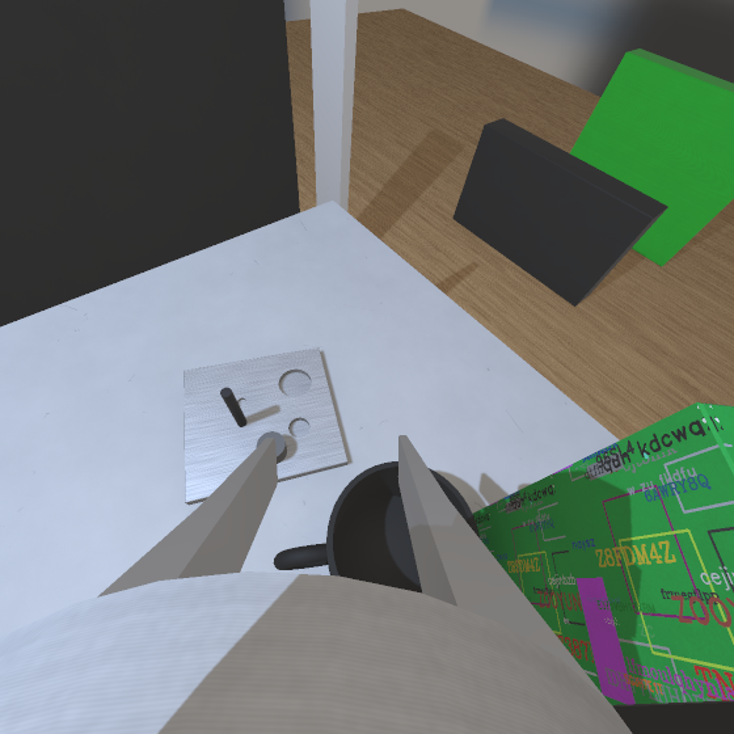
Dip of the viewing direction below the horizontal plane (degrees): 57°
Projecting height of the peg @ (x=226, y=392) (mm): 59 mm
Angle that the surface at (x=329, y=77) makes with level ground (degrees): 90°
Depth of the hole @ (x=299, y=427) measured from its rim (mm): 6 mm
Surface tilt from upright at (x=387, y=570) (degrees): 90°
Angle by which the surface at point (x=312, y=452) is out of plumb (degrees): 90°
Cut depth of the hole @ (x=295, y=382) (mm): 6 mm
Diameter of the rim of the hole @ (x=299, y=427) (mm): 19 mm
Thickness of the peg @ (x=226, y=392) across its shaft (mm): 8 mm
